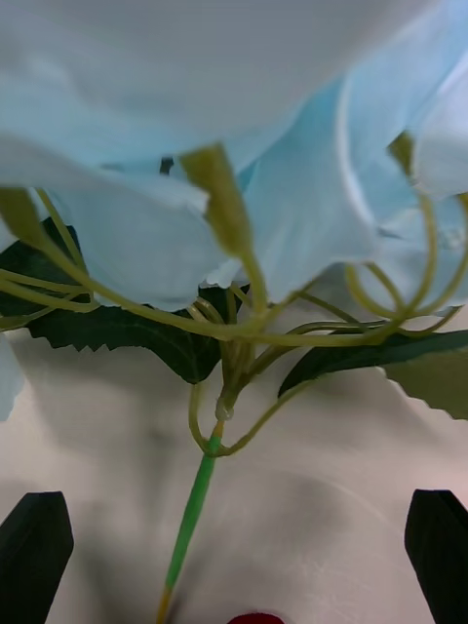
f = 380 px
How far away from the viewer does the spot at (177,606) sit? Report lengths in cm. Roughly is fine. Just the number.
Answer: 12
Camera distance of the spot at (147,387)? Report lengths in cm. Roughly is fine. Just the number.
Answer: 12
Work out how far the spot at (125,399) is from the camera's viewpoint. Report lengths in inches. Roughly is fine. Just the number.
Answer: 5
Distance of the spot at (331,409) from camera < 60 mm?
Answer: No
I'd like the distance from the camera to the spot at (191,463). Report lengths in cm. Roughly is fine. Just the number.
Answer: 12
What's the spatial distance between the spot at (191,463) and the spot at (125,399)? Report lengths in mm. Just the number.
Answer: 29
